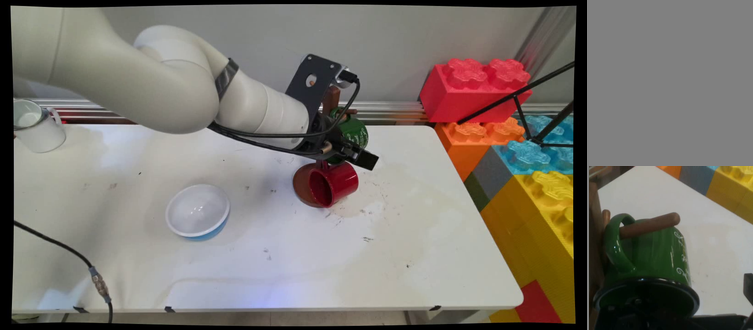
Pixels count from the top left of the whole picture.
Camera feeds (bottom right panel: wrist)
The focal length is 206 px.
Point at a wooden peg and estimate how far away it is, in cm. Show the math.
Pixel: (650, 225)
Edge pixels: (619, 232), (679, 216)
Size in pixels = sqrt((679 - 619)**2 + (232 - 216)**2) = 62 px
Real size ~ 4.5 cm
Depth = focal length * real size / size in pixels = 206 * 4.5 / 62 = 15.0 cm
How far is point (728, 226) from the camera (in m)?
0.557
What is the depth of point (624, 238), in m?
0.153
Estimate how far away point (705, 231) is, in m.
0.536
